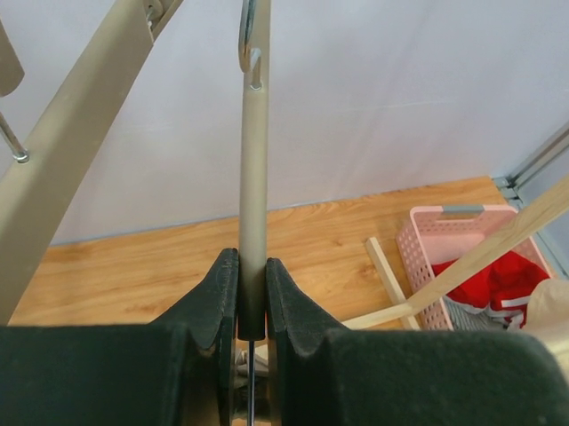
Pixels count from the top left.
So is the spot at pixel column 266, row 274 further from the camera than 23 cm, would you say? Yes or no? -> no
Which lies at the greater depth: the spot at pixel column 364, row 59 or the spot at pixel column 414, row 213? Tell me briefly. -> I'd go with the spot at pixel column 414, row 213.
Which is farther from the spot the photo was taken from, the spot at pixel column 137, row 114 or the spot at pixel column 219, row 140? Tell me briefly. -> It's the spot at pixel column 219, row 140.
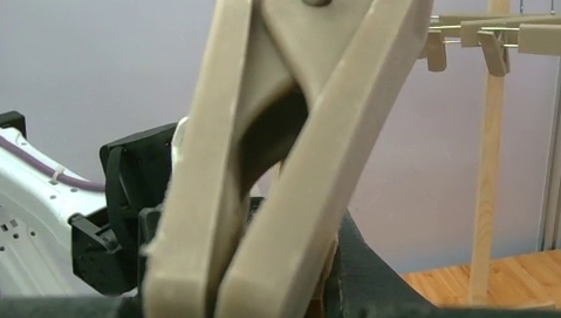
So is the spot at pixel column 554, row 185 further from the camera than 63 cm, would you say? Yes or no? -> yes
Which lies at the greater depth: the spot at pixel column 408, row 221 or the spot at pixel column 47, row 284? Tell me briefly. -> I'd go with the spot at pixel column 408, row 221.
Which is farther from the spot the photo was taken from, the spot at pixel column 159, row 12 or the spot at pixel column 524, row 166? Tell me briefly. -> It's the spot at pixel column 524, row 166.
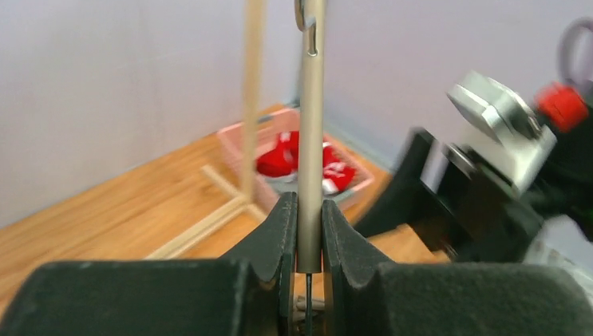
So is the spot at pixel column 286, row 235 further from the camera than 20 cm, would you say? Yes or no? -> no
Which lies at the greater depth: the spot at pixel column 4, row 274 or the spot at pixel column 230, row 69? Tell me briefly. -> I'd go with the spot at pixel column 230, row 69.
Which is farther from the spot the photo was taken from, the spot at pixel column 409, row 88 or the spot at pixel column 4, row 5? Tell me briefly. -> It's the spot at pixel column 409, row 88.
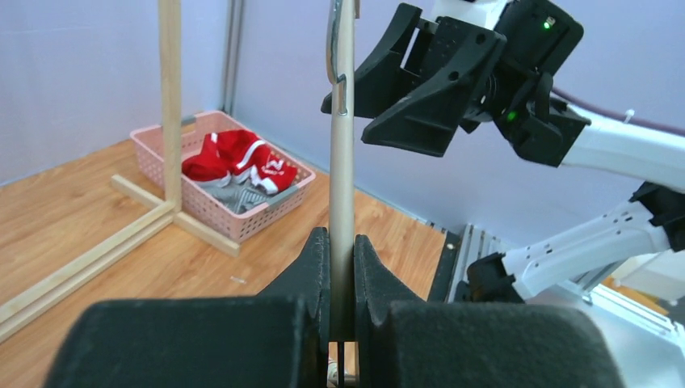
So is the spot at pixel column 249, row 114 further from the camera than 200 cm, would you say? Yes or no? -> no
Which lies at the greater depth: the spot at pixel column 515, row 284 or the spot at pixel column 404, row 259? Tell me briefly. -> I'd go with the spot at pixel column 404, row 259.
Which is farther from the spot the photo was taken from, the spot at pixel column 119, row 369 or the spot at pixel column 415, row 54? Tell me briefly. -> It's the spot at pixel column 415, row 54.
